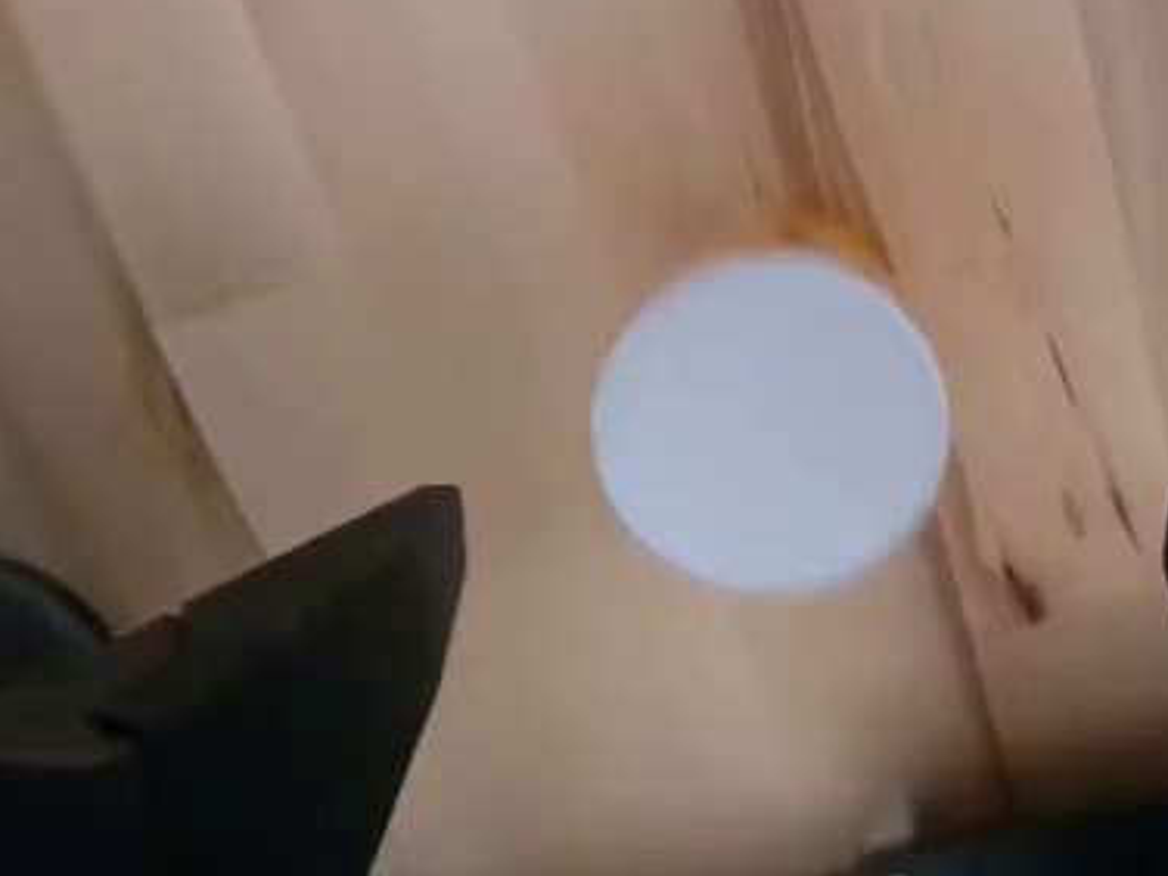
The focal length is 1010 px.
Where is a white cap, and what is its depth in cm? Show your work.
Location: (771, 389)
Endpoints: (591, 422), (945, 422)
Apparent span = 945 - 591 = 354 px
True span ~ 4.3 cm
Distance = focal length * true span / apparent span = 1010 * 4.3 / 354 = 12.3 cm
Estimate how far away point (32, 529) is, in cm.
21.4
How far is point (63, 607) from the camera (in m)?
0.214
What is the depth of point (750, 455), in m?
0.122
